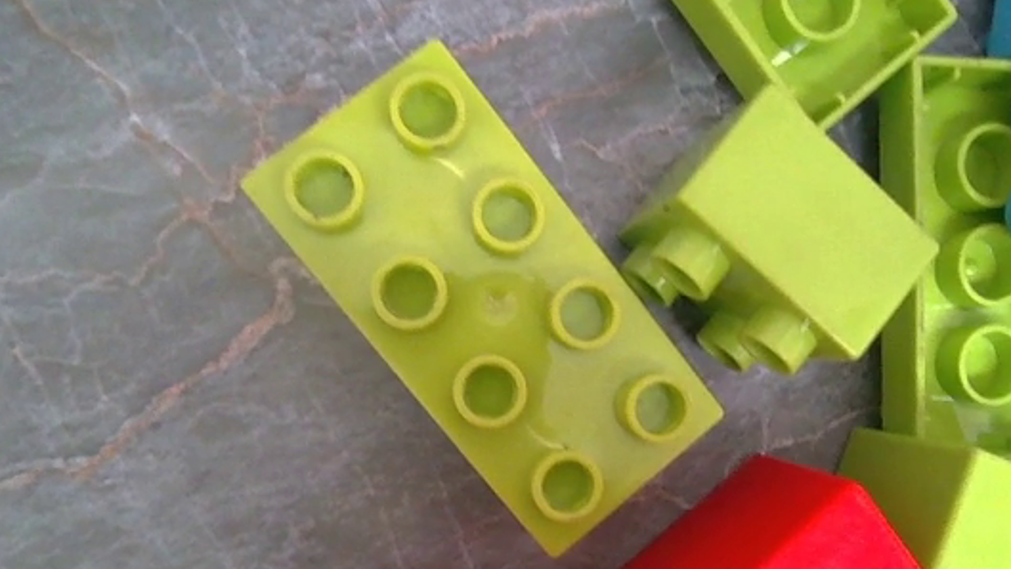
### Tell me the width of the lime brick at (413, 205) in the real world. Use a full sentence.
The estimated width of the lime brick at (413, 205) is 1.2 inches.

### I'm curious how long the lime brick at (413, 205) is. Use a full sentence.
The longest visible dimension of the lime brick at (413, 205) is 2.5 inches.

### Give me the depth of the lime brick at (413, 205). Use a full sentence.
Relative to the camera, the lime brick at (413, 205) sits at a depth of 3.8 inches.

